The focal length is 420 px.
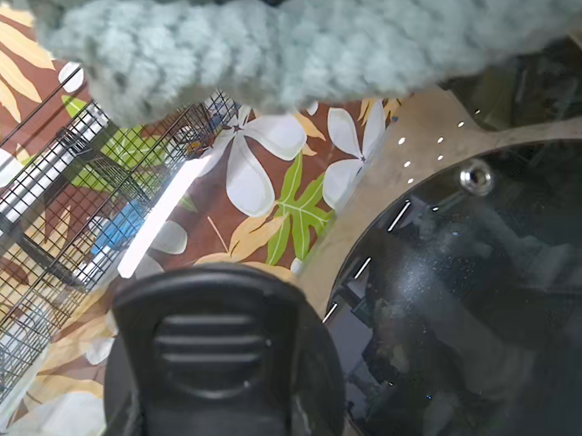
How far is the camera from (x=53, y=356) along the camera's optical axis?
0.522 metres

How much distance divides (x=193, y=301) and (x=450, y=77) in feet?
0.255

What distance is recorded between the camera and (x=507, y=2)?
0.092m

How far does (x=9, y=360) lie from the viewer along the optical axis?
48.8 centimetres

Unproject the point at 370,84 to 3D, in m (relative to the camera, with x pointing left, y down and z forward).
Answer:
(-0.019, -0.031, 0.107)

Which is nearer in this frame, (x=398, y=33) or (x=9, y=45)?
(x=398, y=33)

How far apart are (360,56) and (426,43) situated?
14 millimetres

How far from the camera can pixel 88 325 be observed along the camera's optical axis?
546mm

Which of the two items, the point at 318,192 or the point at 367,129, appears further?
the point at 367,129

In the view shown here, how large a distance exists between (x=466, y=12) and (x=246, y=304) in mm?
74

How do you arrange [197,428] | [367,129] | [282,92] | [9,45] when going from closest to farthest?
1. [197,428]
2. [282,92]
3. [9,45]
4. [367,129]

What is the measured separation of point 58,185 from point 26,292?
132 millimetres

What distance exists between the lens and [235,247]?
677 mm

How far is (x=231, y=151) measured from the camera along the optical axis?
2.183 feet

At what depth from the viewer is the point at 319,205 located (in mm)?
776

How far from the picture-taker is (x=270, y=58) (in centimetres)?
10.0

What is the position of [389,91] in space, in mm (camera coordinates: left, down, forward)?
(-24, -30, 108)

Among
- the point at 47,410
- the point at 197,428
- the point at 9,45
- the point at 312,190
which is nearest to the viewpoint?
the point at 197,428

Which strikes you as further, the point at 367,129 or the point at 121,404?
the point at 367,129

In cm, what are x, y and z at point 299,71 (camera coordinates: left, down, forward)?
(-0.2, -3.5, 10.6)

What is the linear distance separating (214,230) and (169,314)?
58.6cm

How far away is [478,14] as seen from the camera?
0.094m

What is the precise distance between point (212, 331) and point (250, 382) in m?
0.013
